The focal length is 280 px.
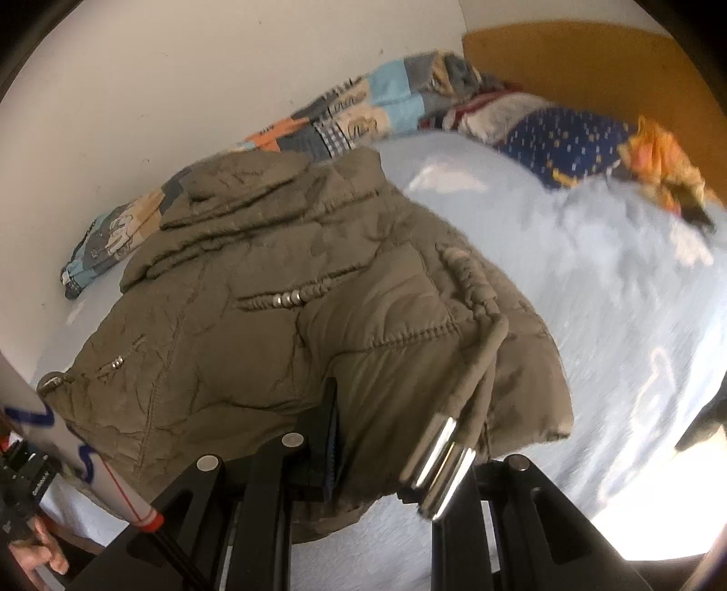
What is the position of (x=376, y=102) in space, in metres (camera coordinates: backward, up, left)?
(-0.626, 0.593, -0.050)

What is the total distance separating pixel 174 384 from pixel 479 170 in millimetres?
540

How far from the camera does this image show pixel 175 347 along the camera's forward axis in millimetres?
226

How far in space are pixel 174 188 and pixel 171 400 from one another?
80.3 centimetres

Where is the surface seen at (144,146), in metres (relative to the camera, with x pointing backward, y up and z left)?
(-0.857, 0.796, 1.020)

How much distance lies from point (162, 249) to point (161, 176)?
1.08m

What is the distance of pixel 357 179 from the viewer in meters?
0.36

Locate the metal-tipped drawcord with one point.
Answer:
(455, 405)

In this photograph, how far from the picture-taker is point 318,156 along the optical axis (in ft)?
2.19

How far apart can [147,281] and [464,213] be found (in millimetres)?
480

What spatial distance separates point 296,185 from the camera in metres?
0.35

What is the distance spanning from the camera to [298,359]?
0.604 feet

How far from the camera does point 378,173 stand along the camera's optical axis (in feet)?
1.23

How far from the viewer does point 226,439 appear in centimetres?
16.1

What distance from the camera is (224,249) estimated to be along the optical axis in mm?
338

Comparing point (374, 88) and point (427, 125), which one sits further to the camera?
point (427, 125)

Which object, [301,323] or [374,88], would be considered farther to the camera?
[374,88]

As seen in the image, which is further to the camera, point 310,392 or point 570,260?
point 570,260
